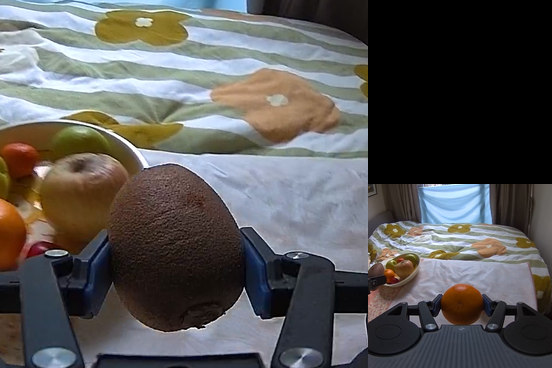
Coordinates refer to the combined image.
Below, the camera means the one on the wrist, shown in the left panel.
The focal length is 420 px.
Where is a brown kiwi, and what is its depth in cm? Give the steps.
Position in the image: (175, 247)
Opposite edges: (110, 255), (243, 238)
Apparent size = sqrt((243 - 110)^2 + (255 - 238)^2) = 134 px
Actual size ≈ 4.3 cm
Depth = focal length * actual size / apparent size = 420 * 4.3 / 134 = 13.5 cm
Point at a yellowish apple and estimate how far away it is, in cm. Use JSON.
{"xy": [80, 192], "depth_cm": 30.0}
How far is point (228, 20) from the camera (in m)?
1.27
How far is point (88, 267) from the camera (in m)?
0.11
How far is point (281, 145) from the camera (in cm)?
82.4
